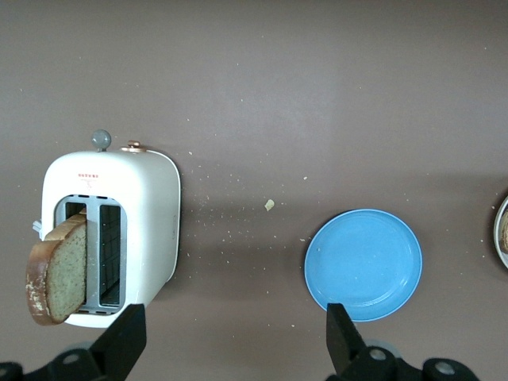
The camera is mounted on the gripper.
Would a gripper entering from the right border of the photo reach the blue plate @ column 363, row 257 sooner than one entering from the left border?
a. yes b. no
a
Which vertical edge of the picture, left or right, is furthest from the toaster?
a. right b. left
a
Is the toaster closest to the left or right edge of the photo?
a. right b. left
b
